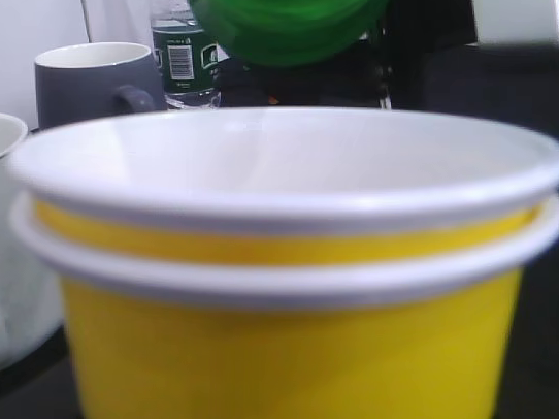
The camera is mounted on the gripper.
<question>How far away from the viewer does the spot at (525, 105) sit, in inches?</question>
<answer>17.9 inches</answer>
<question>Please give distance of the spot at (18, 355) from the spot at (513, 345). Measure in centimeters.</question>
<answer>19.4 centimeters</answer>
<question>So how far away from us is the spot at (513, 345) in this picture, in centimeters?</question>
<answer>21.5 centimeters</answer>
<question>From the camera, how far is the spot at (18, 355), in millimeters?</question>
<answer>189 millimeters</answer>
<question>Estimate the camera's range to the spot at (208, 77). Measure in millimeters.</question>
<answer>430 millimeters</answer>
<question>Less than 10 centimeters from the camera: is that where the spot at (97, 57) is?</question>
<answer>No</answer>
